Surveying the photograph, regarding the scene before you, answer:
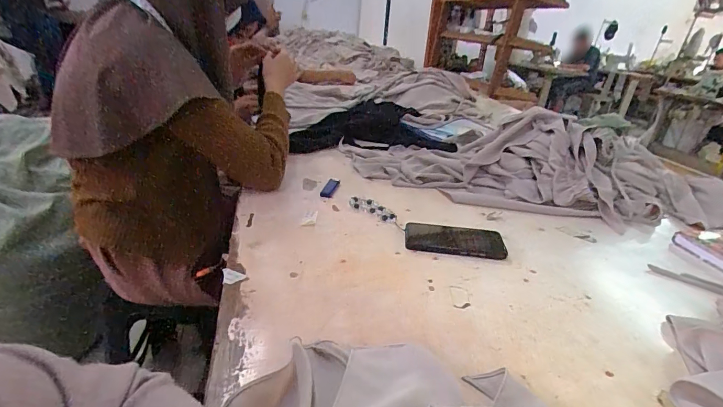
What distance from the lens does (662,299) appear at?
1.688 ft

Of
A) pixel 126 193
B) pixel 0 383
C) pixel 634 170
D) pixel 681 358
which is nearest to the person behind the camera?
pixel 0 383

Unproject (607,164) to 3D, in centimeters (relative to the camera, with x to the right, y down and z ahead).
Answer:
(53.6, -8.4, 78.7)

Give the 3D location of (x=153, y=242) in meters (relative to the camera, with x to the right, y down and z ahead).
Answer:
(-0.406, 0.078, 0.749)

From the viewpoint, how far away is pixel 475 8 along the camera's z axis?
253.0 cm

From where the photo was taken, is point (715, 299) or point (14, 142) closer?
point (715, 299)

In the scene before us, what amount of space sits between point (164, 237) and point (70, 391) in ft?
1.768

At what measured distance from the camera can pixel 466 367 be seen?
387 mm

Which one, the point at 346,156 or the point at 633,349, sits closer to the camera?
the point at 633,349

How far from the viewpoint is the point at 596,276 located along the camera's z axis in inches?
21.65

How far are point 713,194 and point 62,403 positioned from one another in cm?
114.3

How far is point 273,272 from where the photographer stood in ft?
1.713

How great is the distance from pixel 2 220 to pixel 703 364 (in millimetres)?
1365

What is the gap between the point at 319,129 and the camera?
1.120 meters

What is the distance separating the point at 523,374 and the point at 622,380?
10.9 centimetres

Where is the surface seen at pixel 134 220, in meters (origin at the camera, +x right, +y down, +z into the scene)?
(-0.431, 0.033, 0.731)

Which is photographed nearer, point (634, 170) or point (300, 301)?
point (300, 301)

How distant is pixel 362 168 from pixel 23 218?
33.30 inches

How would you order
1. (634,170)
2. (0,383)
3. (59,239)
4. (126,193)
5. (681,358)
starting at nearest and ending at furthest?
(0,383) < (681,358) < (126,193) < (634,170) < (59,239)

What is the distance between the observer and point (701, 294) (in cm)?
51.8

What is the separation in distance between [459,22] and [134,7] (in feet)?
7.847

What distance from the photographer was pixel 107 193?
70.8 centimetres

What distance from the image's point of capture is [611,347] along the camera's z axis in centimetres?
42.7
